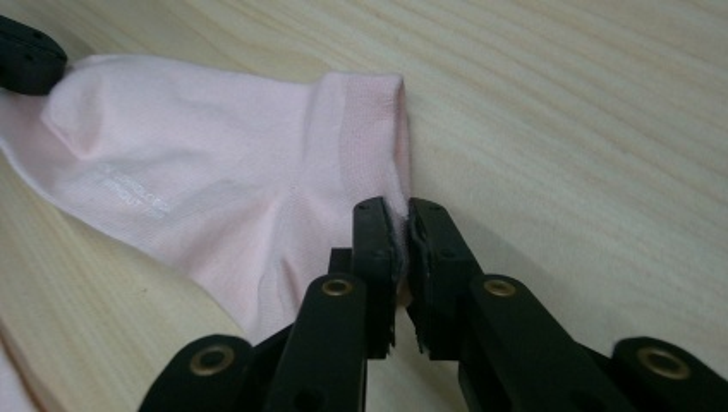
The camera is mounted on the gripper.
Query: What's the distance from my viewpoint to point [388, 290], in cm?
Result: 7.6 centimeters
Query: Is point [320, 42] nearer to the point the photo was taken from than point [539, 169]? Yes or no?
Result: no
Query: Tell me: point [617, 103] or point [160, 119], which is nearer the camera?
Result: point [617, 103]
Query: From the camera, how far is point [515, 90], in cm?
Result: 12.7 centimeters
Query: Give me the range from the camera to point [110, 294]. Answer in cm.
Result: 13.6 centimeters
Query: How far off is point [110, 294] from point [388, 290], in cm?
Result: 11.6 centimeters
